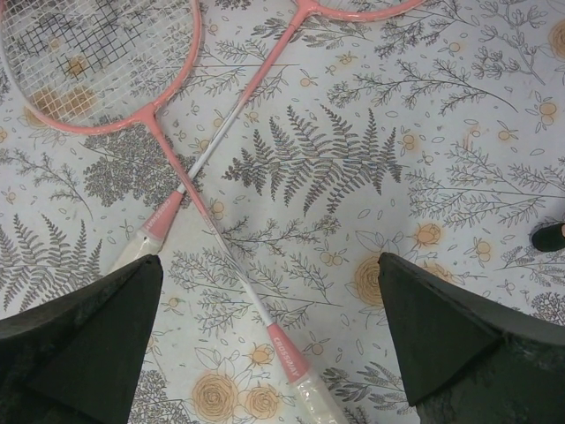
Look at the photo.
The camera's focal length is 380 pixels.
The gap from the gripper tips to the rackets at (160, 218) is around 20.9 centimeters.
